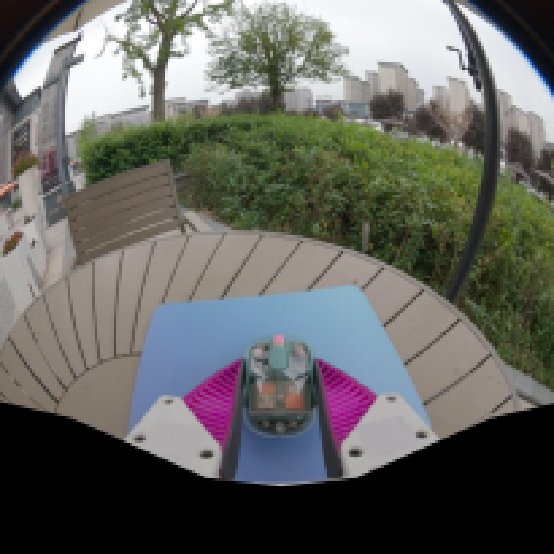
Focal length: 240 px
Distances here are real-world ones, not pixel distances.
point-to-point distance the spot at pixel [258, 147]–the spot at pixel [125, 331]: 237.8 cm.
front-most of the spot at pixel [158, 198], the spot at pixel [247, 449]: The spot at pixel [247, 449].
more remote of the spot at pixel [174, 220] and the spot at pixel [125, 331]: The spot at pixel [174, 220].
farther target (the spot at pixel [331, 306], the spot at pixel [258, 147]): The spot at pixel [258, 147].
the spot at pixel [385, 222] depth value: 133.7 cm.
